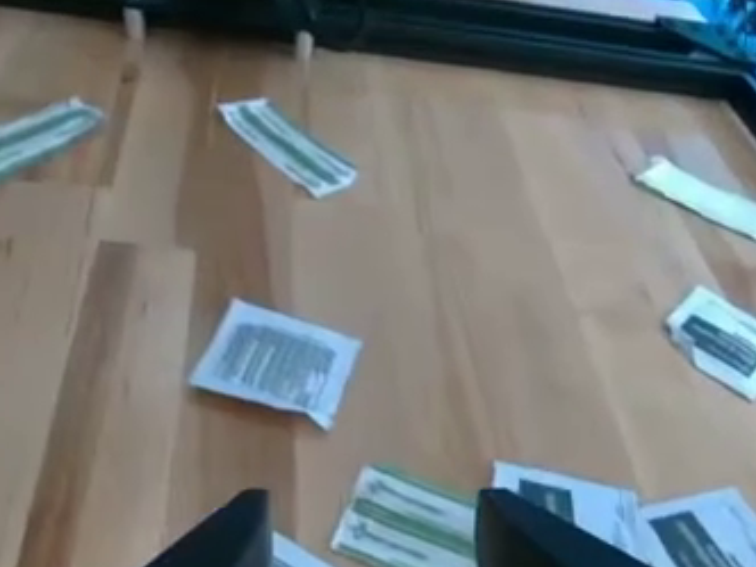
### Does the square sachet measure narrower than 130 mm?
(1) Yes
(2) No
(1) Yes

### Would a person carrying the square sachet over to the pale-green striped wrapper have to move it toward the right or the left side of the photo?
(1) left
(2) right
(2) right

### For the pale-green striped wrapper to reach the square sachet, which vertical direction in the image does it need to move?
(1) up
(2) down
(1) up

